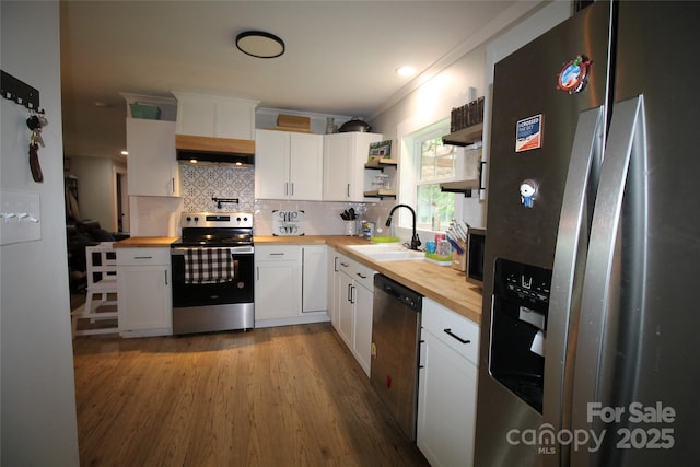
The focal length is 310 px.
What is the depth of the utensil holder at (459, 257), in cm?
184.4
